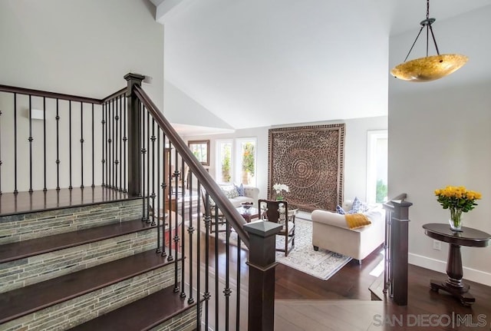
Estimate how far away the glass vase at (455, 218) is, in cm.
239.5
